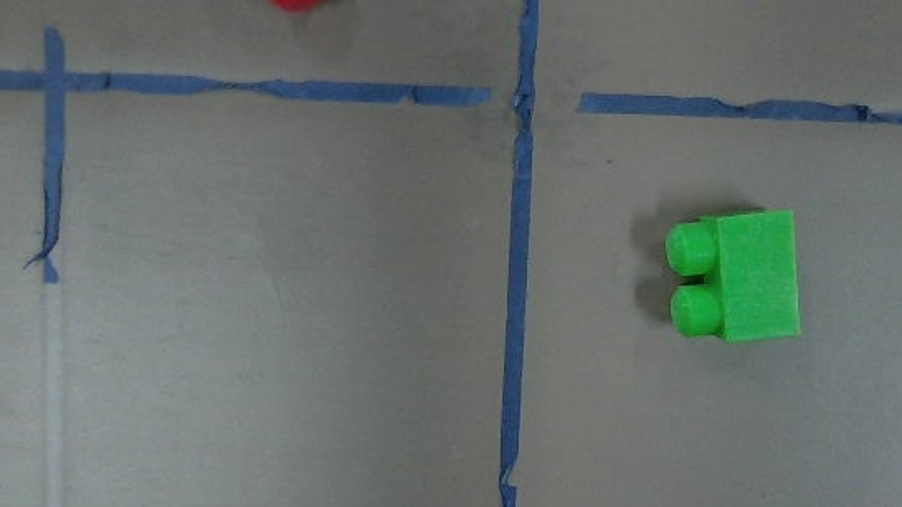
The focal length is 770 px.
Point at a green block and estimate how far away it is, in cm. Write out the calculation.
Pixel: (739, 256)
Edges: (729, 215), (736, 340)
Size in the image = √((736 − 729)² + (340 − 215)²) = 125 px
Physical size ≈ 6.2 cm
Depth = focal length × physical size ÷ size in the image = 770 × 6.2 ÷ 125 = 38.2 cm
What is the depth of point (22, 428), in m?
0.404
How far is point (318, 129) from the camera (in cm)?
39.7
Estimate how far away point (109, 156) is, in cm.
39.4
